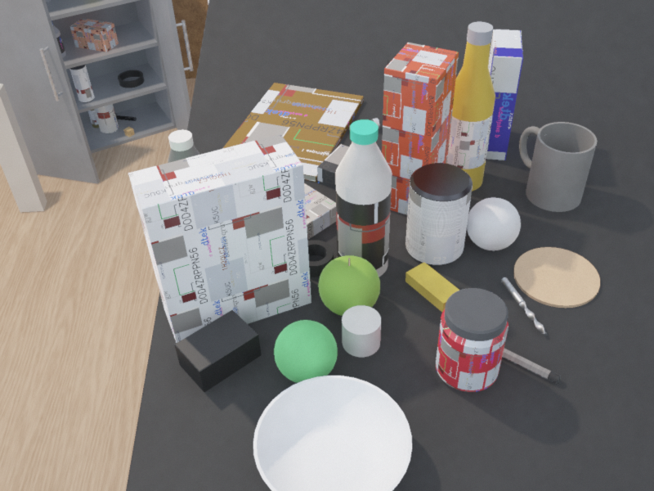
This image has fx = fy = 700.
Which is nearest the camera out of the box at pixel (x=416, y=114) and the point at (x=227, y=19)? The box at pixel (x=416, y=114)
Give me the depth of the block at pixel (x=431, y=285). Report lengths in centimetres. 83.5 centimetres
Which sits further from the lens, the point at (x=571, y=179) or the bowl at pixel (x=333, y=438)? The point at (x=571, y=179)
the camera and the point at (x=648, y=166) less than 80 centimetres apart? No
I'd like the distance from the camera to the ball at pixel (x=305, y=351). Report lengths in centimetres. 70.8 centimetres
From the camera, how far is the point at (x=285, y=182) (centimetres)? 70.9 centimetres
